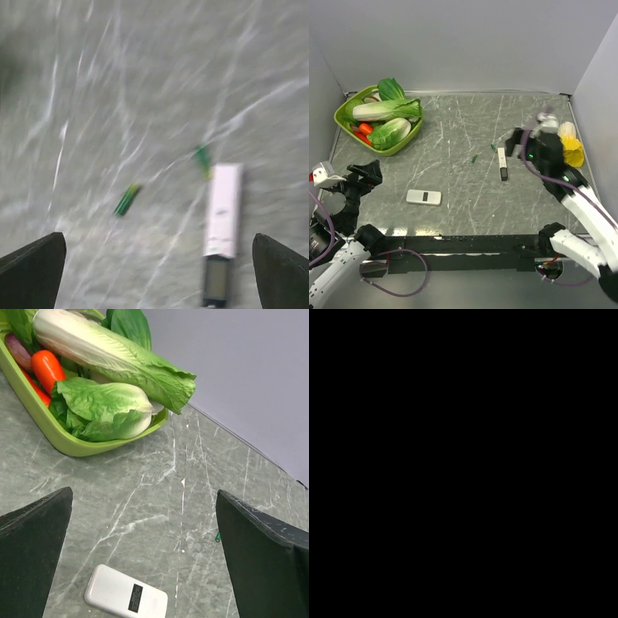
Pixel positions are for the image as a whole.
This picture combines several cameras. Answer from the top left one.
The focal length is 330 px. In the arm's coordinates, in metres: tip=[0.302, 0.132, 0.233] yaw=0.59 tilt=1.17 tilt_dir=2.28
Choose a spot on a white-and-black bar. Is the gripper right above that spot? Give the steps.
White-and-black bar: at (222, 227)
Where the gripper would land: (219, 271)
Offset right in the picture ≈ 0.006 m
Offset up in the picture ≈ 0.044 m
Picture right, in the arm's axes = (cos(yaw), sin(yaw)) = (cos(0.59), sin(0.59)) = (0.831, 0.556)
Picture up, in the arm's axes = (-sin(yaw), cos(yaw)) = (-0.556, 0.831)
Move = offset right × picture right + offset up × picture up = 0.006 × (0.831, 0.556) + 0.044 × (-0.556, 0.831) = (-0.019, 0.040) m
Target = tip + move = (0.302, 0.132) + (-0.019, 0.040) = (0.283, 0.172) m
Length of the move = √((-0.019)² + 0.040²) = 0.044 m
Lined up (within 0.02 m)? 0.044 ≥ 0.02, so no
